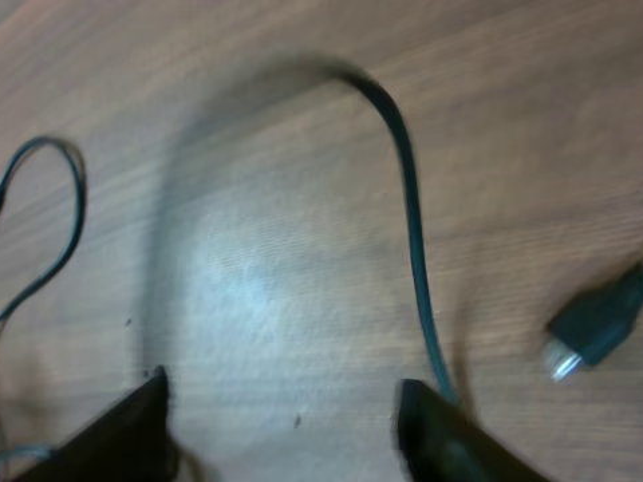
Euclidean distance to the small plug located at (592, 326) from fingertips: 13.6 centimeters
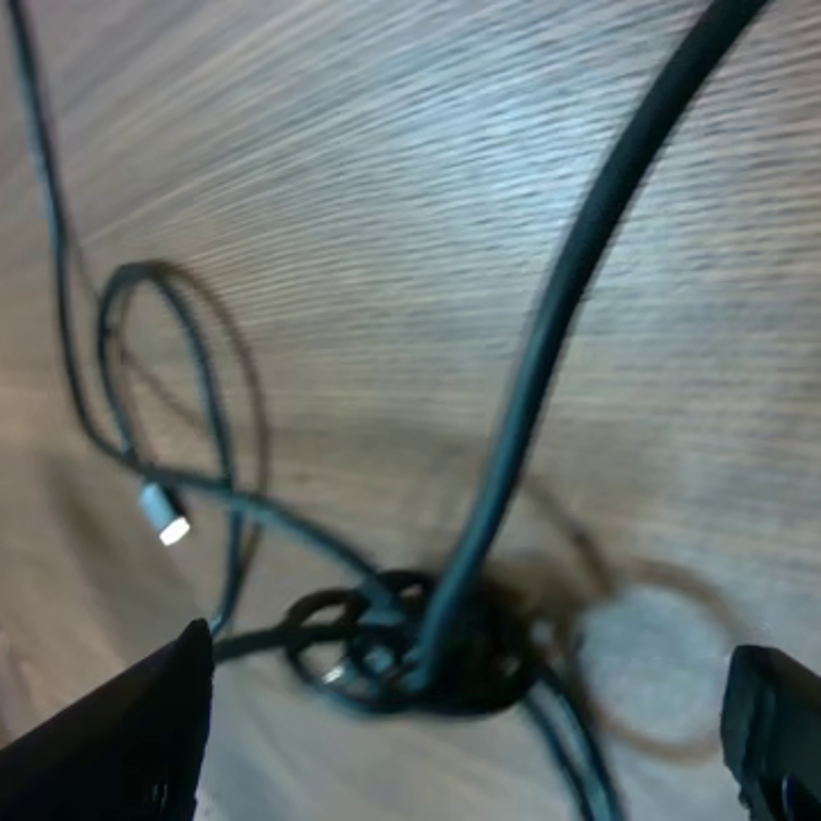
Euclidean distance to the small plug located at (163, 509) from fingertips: 27.0 centimeters
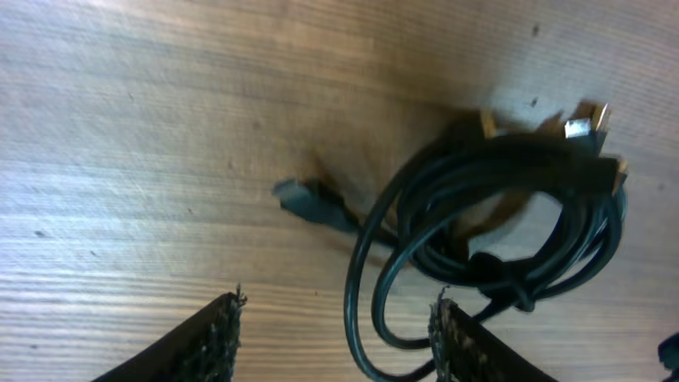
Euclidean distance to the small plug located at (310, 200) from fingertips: 7.4 centimeters
